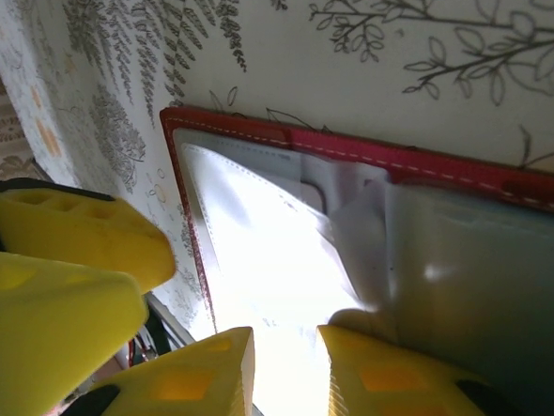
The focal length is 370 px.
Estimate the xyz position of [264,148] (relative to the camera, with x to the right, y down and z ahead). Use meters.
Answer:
(-0.003, -0.014, 0.087)

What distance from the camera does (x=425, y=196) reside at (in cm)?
5.9

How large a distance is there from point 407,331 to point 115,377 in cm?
5.8

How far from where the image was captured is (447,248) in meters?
0.060

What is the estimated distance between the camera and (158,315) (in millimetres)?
276

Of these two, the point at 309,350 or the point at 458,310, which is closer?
the point at 458,310

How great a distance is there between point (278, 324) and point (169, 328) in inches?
6.74

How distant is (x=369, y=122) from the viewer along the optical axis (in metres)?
0.066

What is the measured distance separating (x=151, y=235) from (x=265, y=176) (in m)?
0.052

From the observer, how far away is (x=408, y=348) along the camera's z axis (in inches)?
3.03

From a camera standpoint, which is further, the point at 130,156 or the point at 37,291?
the point at 130,156

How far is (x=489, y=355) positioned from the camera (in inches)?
2.46

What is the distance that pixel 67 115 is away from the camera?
0.809 feet

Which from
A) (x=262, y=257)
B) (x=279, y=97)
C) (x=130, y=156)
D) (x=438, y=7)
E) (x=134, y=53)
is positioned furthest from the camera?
(x=130, y=156)

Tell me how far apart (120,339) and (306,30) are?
0.278 ft

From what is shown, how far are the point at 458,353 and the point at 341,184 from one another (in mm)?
39

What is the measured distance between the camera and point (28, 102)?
0.351 metres

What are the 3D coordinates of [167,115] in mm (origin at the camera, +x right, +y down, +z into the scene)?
(-37, -31, 122)

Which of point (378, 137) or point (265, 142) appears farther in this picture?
point (265, 142)

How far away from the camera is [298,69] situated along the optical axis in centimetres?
7.4

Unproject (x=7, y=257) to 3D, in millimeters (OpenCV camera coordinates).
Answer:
(-67, 12, 91)

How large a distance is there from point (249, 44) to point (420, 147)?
0.046 meters

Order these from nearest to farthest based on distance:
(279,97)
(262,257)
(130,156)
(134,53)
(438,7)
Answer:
1. (438,7)
2. (279,97)
3. (262,257)
4. (134,53)
5. (130,156)
